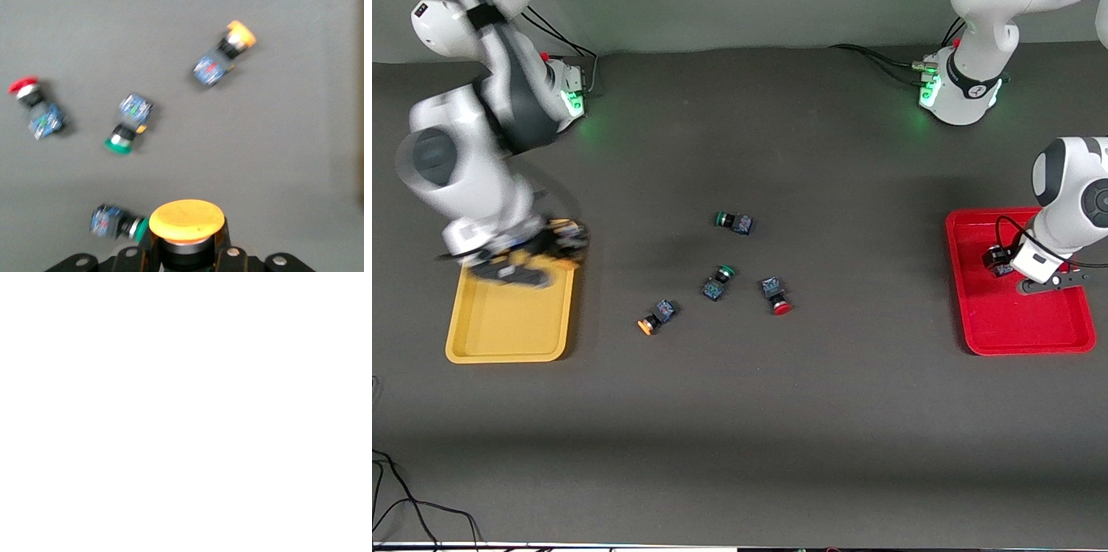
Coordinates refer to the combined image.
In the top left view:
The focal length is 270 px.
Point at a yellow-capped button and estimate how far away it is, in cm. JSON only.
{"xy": [186, 224], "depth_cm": 14.0}
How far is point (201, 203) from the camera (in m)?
0.161
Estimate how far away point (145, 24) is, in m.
0.352
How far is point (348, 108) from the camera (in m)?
0.356
